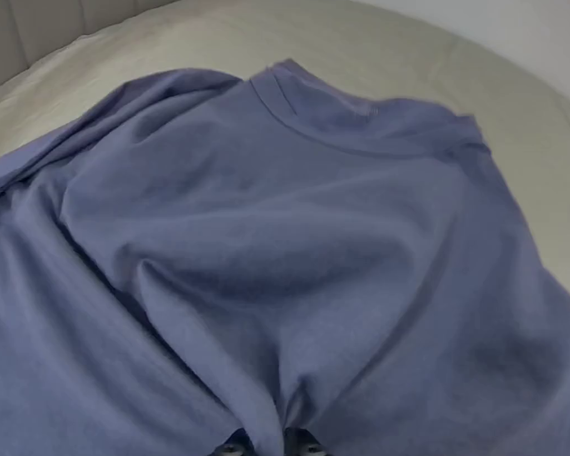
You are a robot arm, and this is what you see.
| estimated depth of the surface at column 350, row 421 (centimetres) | 11.3 |
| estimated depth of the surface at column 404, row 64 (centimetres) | 38.7 |
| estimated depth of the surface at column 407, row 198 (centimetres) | 17.9 |
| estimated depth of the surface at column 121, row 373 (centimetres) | 11.4 |
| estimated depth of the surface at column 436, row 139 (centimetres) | 22.1 |
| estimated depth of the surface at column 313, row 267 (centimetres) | 14.2 |
